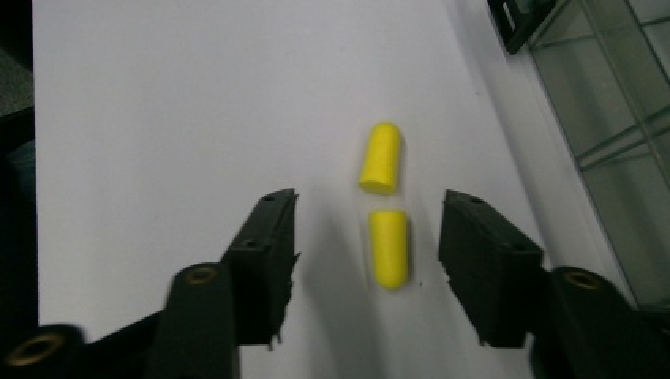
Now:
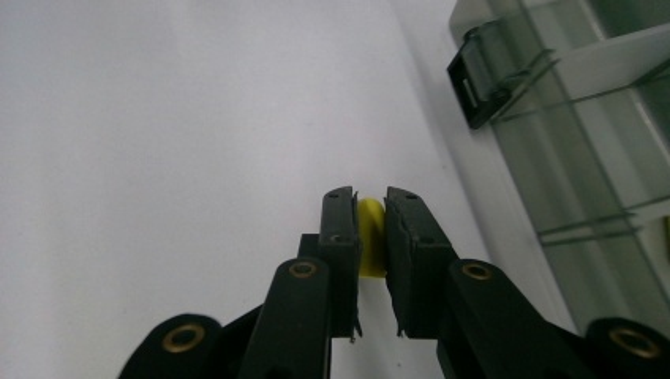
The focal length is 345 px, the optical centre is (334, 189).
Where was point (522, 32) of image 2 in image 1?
out of view
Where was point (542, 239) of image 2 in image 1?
[580, 163]
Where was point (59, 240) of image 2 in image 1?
[101, 154]
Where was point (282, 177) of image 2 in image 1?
[312, 100]
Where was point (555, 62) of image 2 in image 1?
out of view
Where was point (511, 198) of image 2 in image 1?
[548, 125]
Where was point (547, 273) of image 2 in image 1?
[585, 202]
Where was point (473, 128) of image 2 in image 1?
[509, 54]
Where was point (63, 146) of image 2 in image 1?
[108, 69]
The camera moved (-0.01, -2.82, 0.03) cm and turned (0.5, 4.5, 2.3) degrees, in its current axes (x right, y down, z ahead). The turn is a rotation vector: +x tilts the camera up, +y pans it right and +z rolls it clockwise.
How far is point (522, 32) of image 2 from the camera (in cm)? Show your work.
Match in image 1: out of view, so can't triangulate
Estimated depth ≈ 10.1 cm
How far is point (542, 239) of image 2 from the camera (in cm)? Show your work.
Match in image 1: (580, 163)
Lens distortion: small
Corrected for the turn = (580, 163) rotated by (-0.5, -4.5, -2.3) degrees = (540, 158)
Disparity in y = 158 − 239 = -81 px
Pixels from centre = 158 − 189 = -31 px
Depth = (focal length × move down − pixels from centre × move ahead) / disparity = (345 × (-2.82) − (-31) × 0.03) / (-81) = (-972.9 − (-0.93)) / (-81) = -971.97 / (-81) = 12.0 cm
